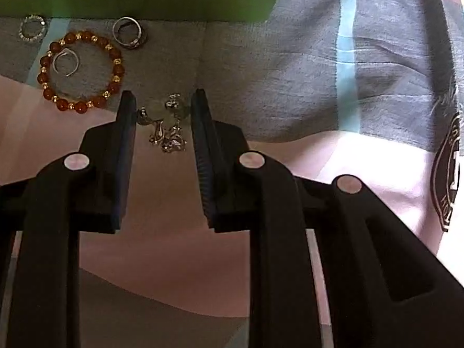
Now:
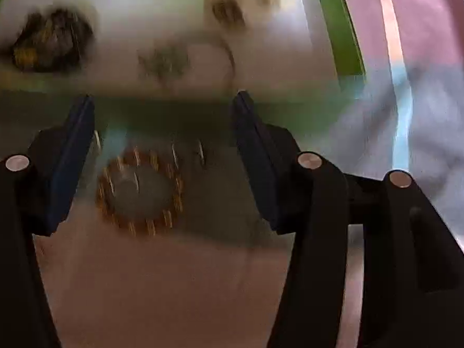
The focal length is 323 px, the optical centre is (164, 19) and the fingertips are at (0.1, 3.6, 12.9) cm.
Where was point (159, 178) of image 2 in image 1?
[99, 57]
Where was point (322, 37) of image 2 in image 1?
out of view
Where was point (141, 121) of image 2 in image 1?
[82, 3]
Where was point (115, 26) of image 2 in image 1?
out of view
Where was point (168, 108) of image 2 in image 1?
out of view
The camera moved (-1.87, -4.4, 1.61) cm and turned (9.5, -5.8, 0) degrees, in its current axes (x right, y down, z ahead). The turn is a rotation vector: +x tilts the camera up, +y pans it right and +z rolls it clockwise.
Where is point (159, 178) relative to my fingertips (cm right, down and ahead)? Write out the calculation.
Same point in image 1: (99, 57)
Lens distortion: too large to triangulate
Estimated depth ≈ 19.3 cm
Right of the camera ≈ -0.3 cm
Down from the camera ≈ 10.4 cm
From the fingertips = (right, down, depth) - fingertips = (-0.3, 10.4, 19.3) - (0.1, 3.6, 12.9) = (-0.4, 6.8, 6.4) cm
Between the fingers? no
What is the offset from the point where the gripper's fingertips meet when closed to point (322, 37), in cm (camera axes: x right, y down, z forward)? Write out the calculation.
Same point in image 1: out of view, so can't triangulate
Estimated depth ≈ 21.8 cm
Right of the camera ≈ 11.7 cm
Down from the camera ≈ 1.4 cm
From the fingertips = (right, down, depth) - fingertips = (11.7, 1.4, 21.8) - (0.1, 3.6, 12.9) = (11.6, -2.2, 8.9) cm
Between the fingers? no
